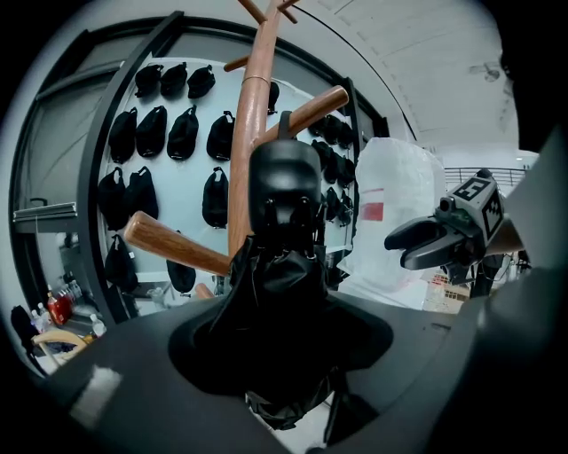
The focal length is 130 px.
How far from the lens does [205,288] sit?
173mm

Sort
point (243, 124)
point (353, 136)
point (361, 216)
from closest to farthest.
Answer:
point (243, 124) < point (361, 216) < point (353, 136)

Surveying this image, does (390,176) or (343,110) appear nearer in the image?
(390,176)

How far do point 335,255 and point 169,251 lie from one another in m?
1.247

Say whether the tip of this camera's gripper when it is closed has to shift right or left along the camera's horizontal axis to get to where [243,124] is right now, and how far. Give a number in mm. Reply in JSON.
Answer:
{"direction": "left", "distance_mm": 46}

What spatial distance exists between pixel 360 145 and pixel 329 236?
870 mm

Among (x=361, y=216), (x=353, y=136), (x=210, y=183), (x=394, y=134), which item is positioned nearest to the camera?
(x=361, y=216)

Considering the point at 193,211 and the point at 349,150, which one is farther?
the point at 349,150

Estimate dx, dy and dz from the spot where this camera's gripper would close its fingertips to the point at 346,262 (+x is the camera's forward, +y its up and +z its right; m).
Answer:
(0.373, -0.085, 0.235)

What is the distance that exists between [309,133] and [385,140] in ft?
2.104

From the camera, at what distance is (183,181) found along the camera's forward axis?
513 mm

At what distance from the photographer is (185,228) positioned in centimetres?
54.3

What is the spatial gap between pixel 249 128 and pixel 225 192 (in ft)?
1.685

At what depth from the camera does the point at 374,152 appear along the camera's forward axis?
0.354m

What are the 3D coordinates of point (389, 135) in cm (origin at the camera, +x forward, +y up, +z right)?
(143.0, 133.3, 153.5)

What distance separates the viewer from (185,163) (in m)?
0.504

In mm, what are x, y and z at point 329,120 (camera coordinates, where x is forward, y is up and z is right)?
(845, 820, 353)

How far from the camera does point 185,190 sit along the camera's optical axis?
52.3 cm

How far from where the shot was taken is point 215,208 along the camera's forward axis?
1.791 ft

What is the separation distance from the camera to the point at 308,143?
822 millimetres

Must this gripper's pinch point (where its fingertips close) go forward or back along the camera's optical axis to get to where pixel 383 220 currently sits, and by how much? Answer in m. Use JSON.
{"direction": "forward", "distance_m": 0.230}

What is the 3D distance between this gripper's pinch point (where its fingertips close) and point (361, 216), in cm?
41.7

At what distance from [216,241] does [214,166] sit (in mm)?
370

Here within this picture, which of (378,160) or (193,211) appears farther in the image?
(193,211)

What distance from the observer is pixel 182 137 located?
0.423m

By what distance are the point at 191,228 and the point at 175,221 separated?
0.082 metres

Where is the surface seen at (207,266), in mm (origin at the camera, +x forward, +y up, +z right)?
(88, -29, -56)
